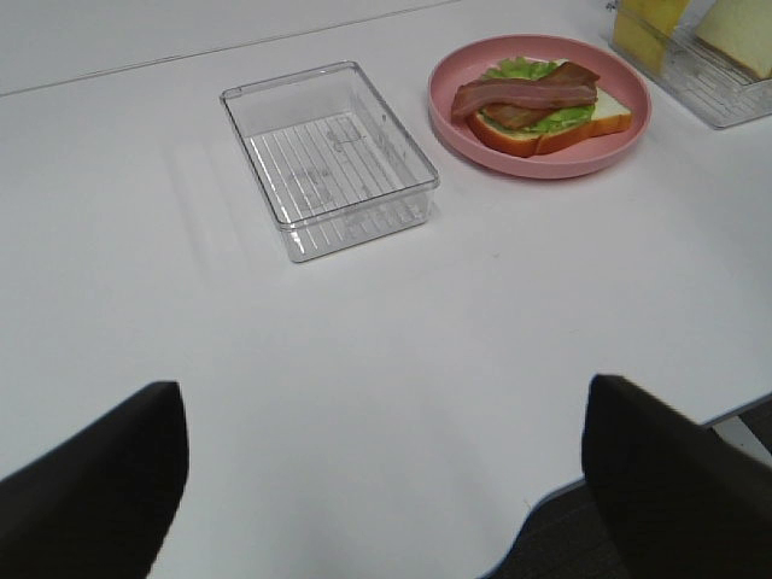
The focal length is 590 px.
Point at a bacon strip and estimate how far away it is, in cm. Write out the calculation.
Position in the image: (569, 85)
Edge pixels: (451, 113), (593, 84)
Size in the image = sqrt((593 - 451)**2 + (113 - 84)**2) = 145 px
Actual size ~ 13.6 cm
Distance = focal length * actual size / size in the image = 590 * 13.6 / 145 = 55.3 cm
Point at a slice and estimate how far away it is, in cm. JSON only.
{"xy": [612, 117], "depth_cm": 55.4}
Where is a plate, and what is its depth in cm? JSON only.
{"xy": [591, 156], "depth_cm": 54.7}
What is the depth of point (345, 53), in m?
0.676
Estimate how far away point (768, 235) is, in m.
0.491
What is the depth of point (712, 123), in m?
0.585
